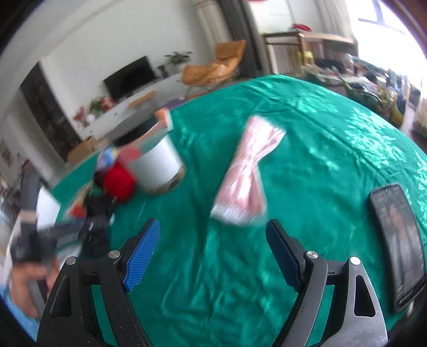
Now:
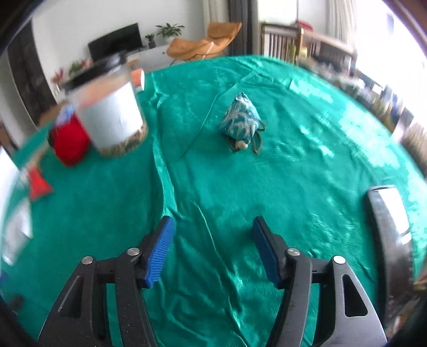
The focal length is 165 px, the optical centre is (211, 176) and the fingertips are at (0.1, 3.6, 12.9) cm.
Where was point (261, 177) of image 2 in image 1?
[278, 199]
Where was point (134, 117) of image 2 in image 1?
[173, 162]
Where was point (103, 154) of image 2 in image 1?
[151, 193]
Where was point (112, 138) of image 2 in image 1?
[157, 181]
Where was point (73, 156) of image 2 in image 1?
[124, 196]
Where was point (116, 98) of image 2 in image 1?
[157, 150]
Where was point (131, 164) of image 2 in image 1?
[176, 199]
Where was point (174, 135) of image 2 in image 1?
[209, 171]
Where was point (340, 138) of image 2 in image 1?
[345, 148]
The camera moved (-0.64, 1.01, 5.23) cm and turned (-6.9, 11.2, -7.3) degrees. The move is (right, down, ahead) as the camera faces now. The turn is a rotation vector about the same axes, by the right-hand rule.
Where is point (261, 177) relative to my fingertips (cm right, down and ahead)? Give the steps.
In image 1: (278, 199)
Lens distortion: too large to triangulate
Estimated depth ≈ 15.1 cm
Right of the camera ≈ 4.8 cm
Down from the camera ≈ 0.1 cm
Offset = (right, down, depth) − fingertips = (4.8, 0.1, 15.1) − (0.1, 3.6, 12.9) = (4.7, -3.5, 2.2) cm
Is that point where the fingertips would close? no
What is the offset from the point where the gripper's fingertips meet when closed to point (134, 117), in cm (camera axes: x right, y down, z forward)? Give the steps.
In image 1: (173, 162)
Lens distortion: too large to triangulate
Estimated depth ≈ 17.1 cm
Right of the camera ≈ -9.1 cm
Down from the camera ≈ -7.0 cm
Offset = (right, down, depth) − fingertips = (-9.1, -7.0, 17.1) − (0.1, 3.6, 12.9) = (-9.2, -10.6, 4.2) cm
Is that point where the fingertips would close? no
